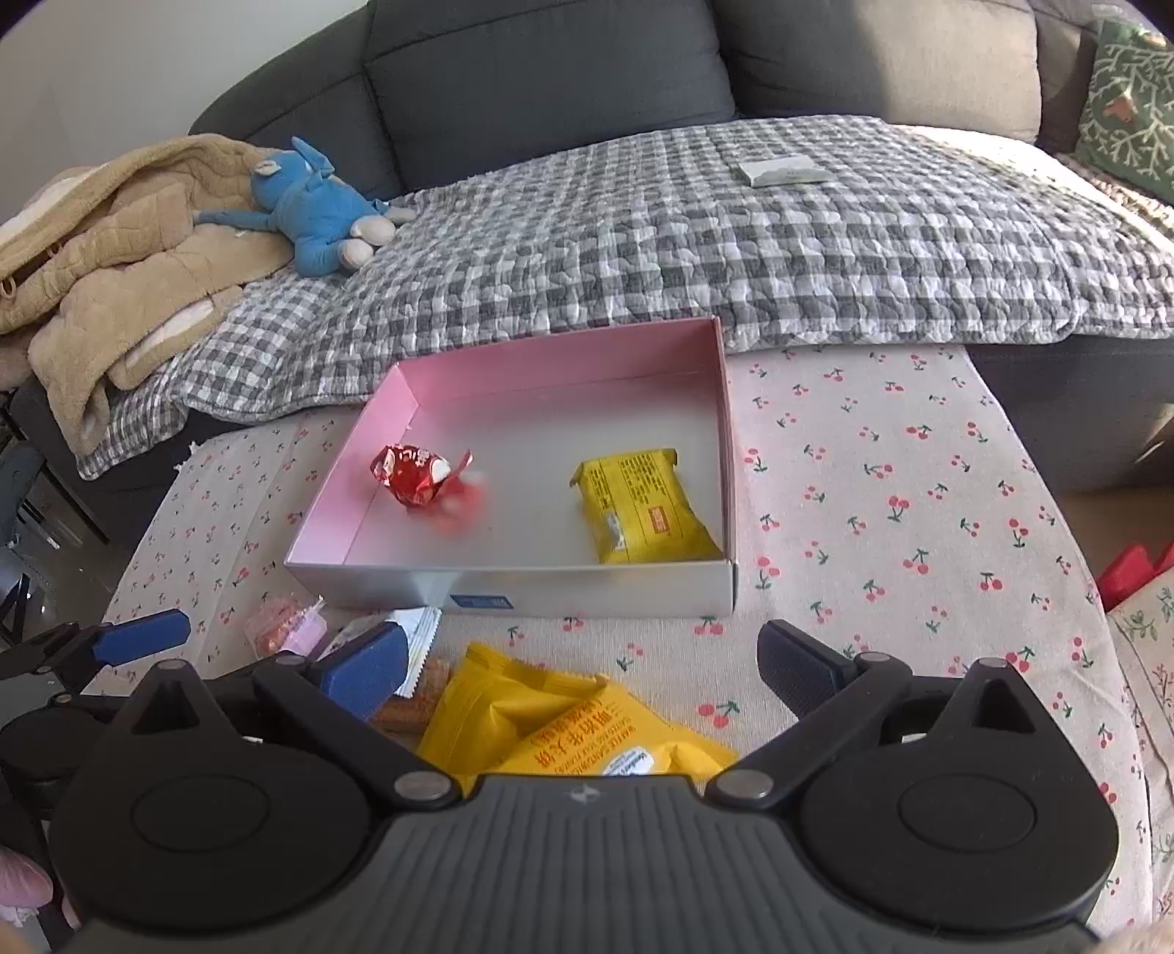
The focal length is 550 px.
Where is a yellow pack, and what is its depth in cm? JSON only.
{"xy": [601, 730], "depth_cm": 18.4}
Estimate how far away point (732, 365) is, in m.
0.376
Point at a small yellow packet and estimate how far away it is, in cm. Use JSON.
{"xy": [642, 518], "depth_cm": 26.7}
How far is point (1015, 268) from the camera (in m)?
0.302
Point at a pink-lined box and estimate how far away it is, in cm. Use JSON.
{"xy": [552, 402], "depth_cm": 39.2}
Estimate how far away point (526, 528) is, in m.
0.321
